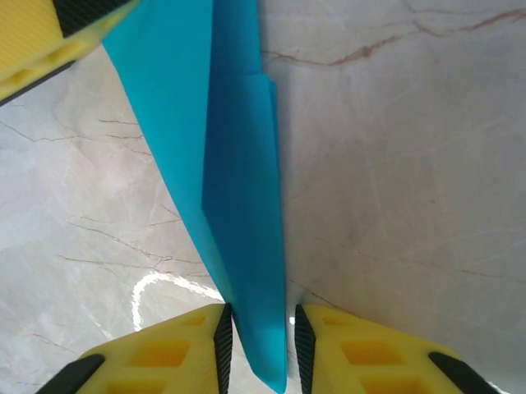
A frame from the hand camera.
1. Along the hand's up/down axis, how far is the thin teal-blue square paper sheet seen at <242, 205> from the gripper's pointing line?
up: 1.4 inches
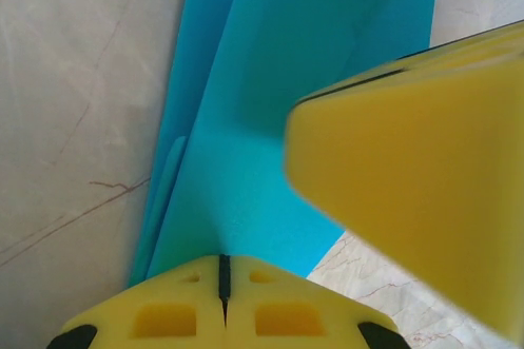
2. Along the hand's up/down axis, how far is the folded paper seen at <312, 47> from the gripper's pointing line?
up: 1.8 inches
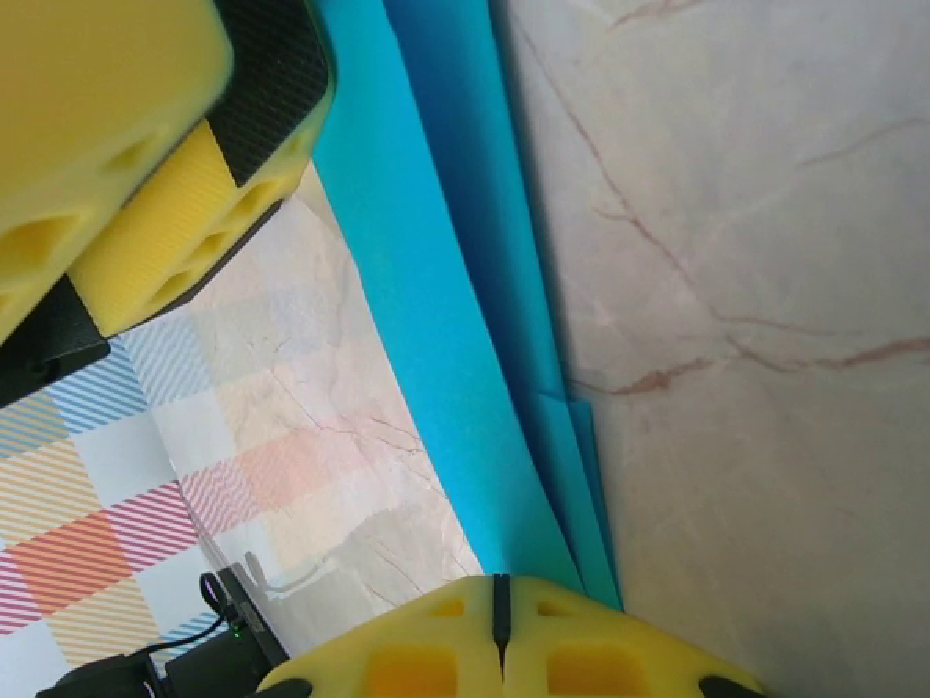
3. Along the hand's up/down axis, how far is the teal paper seen at <455, 314> from the gripper's pointing line?
up: 1.8 inches
